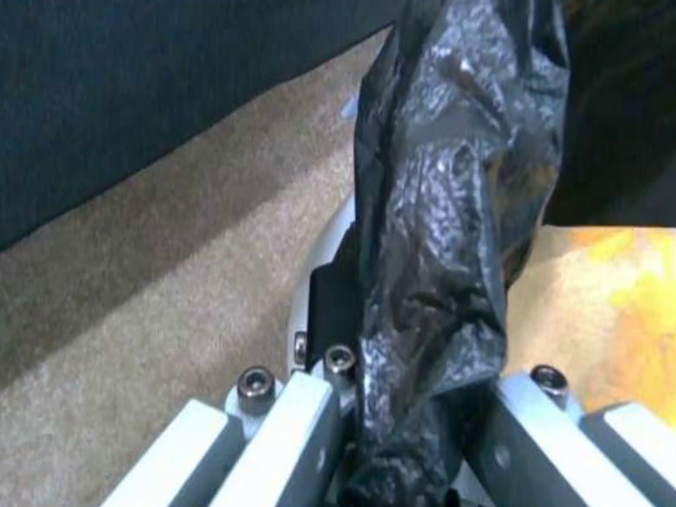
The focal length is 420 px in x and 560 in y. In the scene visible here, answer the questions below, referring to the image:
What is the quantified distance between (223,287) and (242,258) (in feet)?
0.106

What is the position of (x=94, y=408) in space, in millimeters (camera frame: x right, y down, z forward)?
(-217, 104, 371)

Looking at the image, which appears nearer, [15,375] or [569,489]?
[569,489]

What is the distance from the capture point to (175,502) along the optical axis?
66 millimetres

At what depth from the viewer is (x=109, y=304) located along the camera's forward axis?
400mm

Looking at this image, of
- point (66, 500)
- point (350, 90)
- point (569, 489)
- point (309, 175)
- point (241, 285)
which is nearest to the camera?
point (569, 489)

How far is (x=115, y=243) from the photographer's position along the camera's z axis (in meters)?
0.419

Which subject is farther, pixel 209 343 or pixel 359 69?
pixel 359 69

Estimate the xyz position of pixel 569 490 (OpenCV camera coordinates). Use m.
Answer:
(0.037, 0.028, 0.067)

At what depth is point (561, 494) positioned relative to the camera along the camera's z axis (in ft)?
0.227

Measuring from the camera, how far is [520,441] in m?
0.078

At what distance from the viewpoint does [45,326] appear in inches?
14.88

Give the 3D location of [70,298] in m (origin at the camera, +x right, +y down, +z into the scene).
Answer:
(-0.252, 0.031, 0.391)

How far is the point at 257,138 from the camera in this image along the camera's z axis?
50.6 centimetres

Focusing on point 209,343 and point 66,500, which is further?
point 209,343

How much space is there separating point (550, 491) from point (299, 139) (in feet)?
1.577

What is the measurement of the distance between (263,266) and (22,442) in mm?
242

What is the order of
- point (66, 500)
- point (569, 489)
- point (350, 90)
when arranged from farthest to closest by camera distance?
point (350, 90), point (66, 500), point (569, 489)

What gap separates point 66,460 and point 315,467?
1.210 ft

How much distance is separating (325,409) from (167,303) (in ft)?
1.228

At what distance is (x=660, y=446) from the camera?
0.073 meters

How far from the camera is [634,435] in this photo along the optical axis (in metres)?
0.076

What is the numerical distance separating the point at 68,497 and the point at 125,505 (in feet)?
1.194
